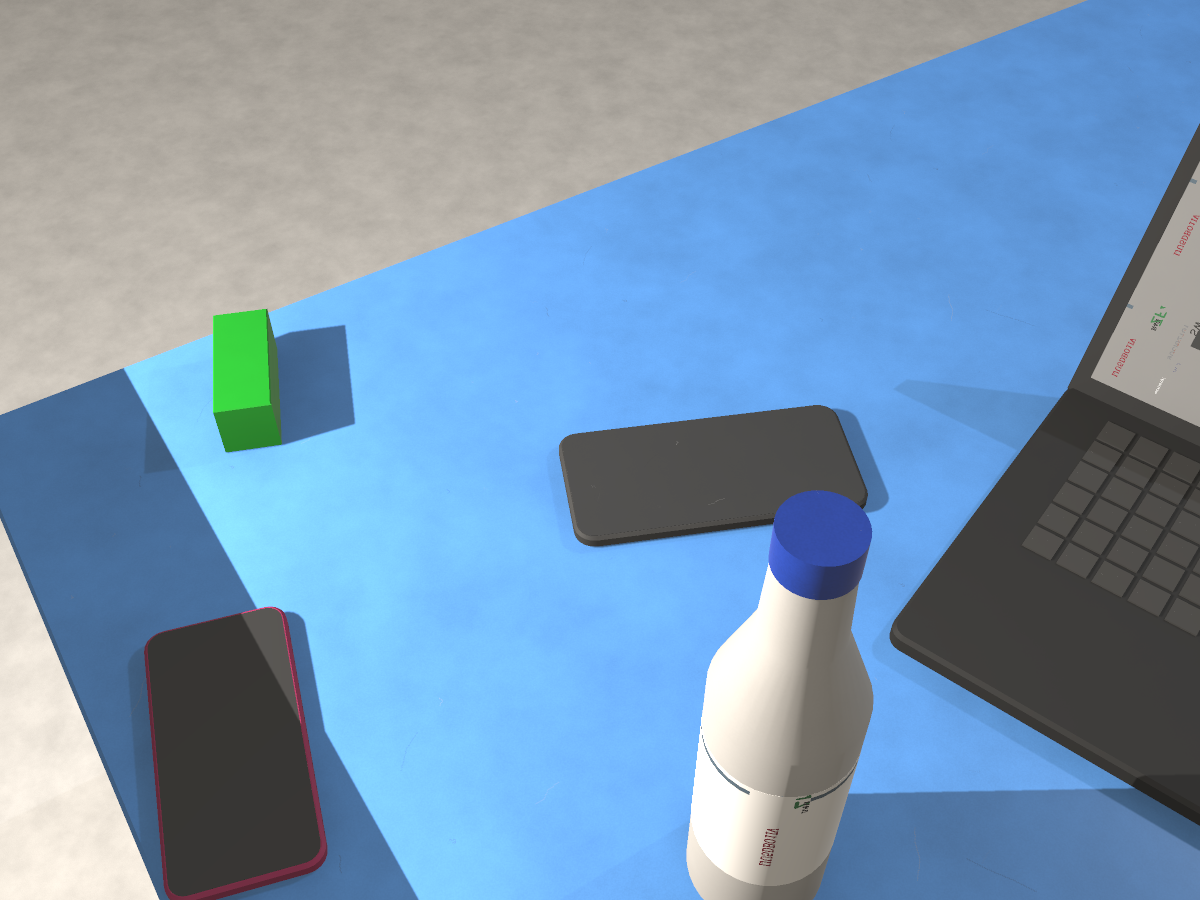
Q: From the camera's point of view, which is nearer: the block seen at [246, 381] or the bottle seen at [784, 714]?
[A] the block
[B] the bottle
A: B
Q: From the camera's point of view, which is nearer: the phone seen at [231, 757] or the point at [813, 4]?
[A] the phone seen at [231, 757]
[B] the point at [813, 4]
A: A
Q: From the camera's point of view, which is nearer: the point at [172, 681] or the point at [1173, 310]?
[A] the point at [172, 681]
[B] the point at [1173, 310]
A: A
